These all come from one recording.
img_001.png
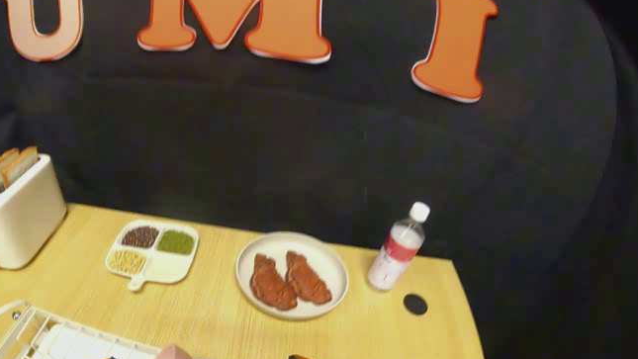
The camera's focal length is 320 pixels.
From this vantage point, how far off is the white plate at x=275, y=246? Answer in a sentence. The white plate at x=275, y=246 has a depth from the camera of 23.5 in.
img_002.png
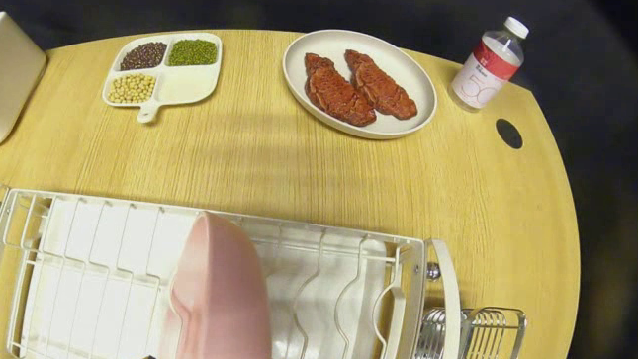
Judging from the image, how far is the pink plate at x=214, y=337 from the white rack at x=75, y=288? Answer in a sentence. From the pink plate at x=214, y=337 to the white rack at x=75, y=288 it is 10.4 in.
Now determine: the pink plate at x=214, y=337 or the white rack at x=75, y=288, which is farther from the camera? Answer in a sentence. Depth comparison of the pink plate at x=214, y=337 and the white rack at x=75, y=288: the farther is the white rack.
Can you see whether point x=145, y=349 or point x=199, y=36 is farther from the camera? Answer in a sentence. From the camera's viewpoint, the farther of point x=145, y=349 and point x=199, y=36 is point x=199, y=36.
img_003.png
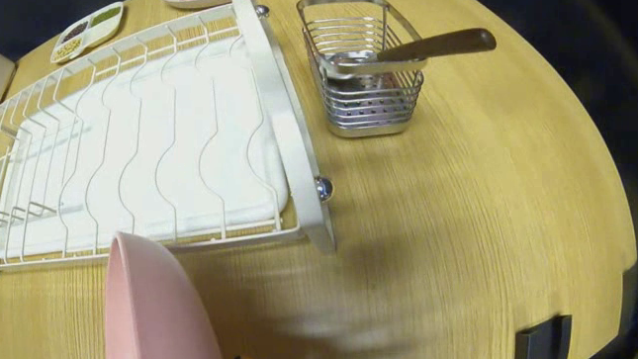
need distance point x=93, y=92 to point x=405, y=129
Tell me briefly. Point x=93, y=92 and point x=405, y=129 sit about 13.7 in from each other.
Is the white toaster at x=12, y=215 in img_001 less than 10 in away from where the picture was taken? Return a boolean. False
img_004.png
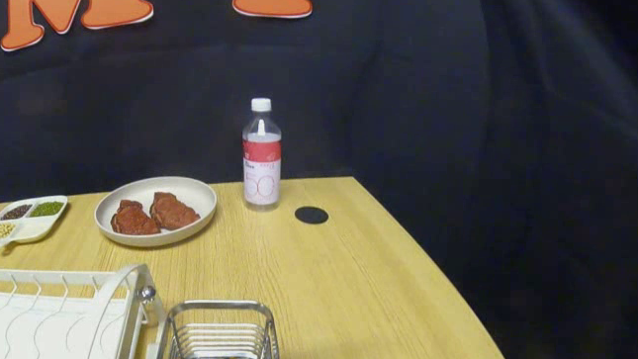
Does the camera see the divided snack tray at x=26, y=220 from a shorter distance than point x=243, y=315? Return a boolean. False
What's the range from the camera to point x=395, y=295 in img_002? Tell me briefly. The scene depth at point x=395, y=295 in img_002 is 11.1 in.
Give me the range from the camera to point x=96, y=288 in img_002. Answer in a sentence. The z-distance from the camera to point x=96, y=288 in img_002 is 9.4 in.
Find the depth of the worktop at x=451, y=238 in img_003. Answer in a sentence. Measured from the camera, the worktop at x=451, y=238 in img_003 is 8.7 in away.
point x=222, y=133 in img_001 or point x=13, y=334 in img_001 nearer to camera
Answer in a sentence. Measured from the camera, the closer of point x=222, y=133 in img_001 and point x=13, y=334 in img_001 is point x=13, y=334 in img_001.
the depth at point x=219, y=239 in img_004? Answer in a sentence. Point x=219, y=239 in img_004 has a depth from the camera of 16.3 in.
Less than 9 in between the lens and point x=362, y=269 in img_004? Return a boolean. False
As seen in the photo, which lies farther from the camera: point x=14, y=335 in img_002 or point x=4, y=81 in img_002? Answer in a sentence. Comparing point x=14, y=335 in img_002 with point x=4, y=81 in img_002, the object at greater depth is point x=4, y=81 in img_002.
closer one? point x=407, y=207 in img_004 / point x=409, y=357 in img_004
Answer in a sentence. In the depth comparison of point x=407, y=207 in img_004 and point x=409, y=357 in img_004, the closer one is point x=409, y=357 in img_004.
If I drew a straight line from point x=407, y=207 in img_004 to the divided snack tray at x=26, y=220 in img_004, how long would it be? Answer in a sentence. The distance from point x=407, y=207 in img_004 to the divided snack tray at x=26, y=220 in img_004 is 32.5 in.
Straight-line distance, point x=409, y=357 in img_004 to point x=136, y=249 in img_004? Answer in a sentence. Going straight from point x=409, y=357 in img_004 to point x=136, y=249 in img_004 covers 14.4 in.
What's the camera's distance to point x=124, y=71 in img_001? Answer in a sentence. Point x=124, y=71 in img_001 has a depth from the camera of 20.8 in.
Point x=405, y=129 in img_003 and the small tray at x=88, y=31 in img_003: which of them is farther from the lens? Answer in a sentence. Out of point x=405, y=129 in img_003 and the small tray at x=88, y=31 in img_003, the one further from the camera is the small tray at x=88, y=31 in img_003.
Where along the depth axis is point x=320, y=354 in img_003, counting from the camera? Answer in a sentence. From the lens, point x=320, y=354 in img_003 is about 7.6 in away.
